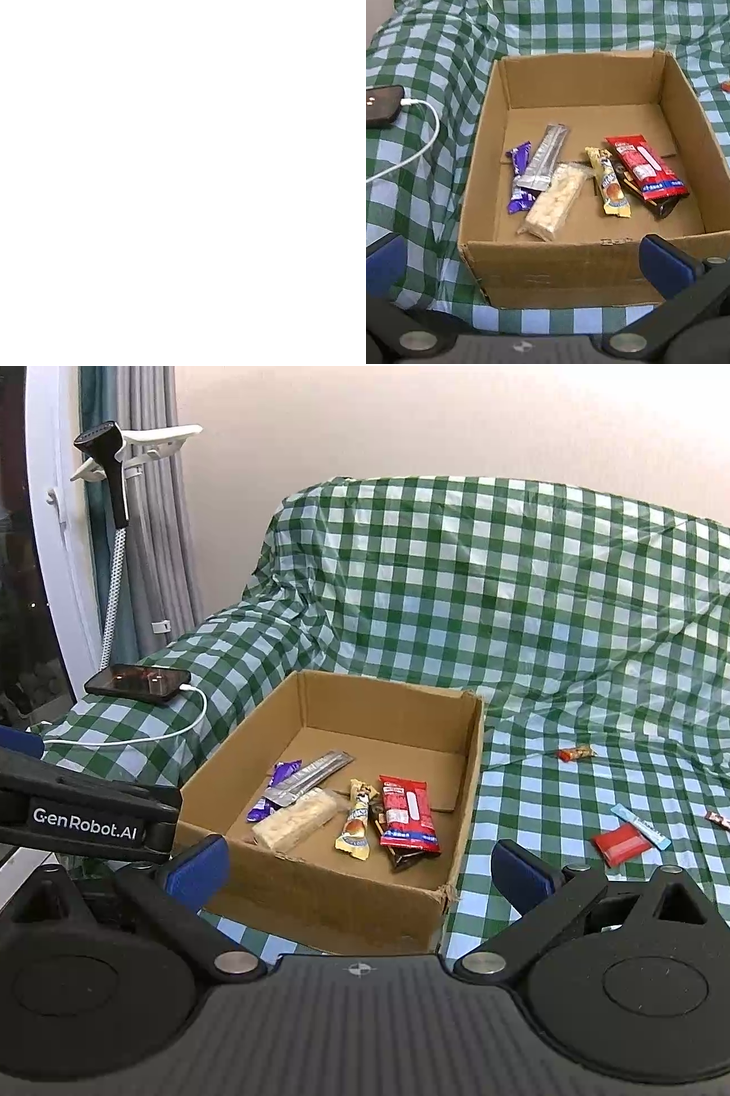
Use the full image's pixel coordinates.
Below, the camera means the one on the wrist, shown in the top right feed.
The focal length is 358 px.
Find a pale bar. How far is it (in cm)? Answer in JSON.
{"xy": [555, 201], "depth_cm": 42.8}
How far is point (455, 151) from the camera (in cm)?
56.9
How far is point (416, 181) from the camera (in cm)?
42.8
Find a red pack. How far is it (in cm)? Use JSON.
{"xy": [646, 168], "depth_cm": 44.5}
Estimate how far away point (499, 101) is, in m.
0.543
